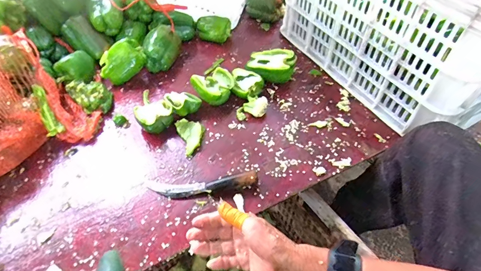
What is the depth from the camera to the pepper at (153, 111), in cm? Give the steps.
Edges: (135, 106), (169, 125)
Actual span parallel to the image plane ≈ 8.3 cm
Span in the image = √((169 - 135)² + (125 - 106)²) = 39 px
Focal length ≈ 310 px
Depth = focal length · actual span / span in the image = 310 · 8.3 / 39 = 66.0 cm
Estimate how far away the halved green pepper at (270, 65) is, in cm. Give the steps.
Edges: (244, 65), (295, 65)
Actual span parallel to the image plane ≈ 12.5 cm
Span in the image = 295 - 244 = 51 px
Depth = focal length · actual span / span in the image = 310 · 12.5 / 51 = 76.0 cm
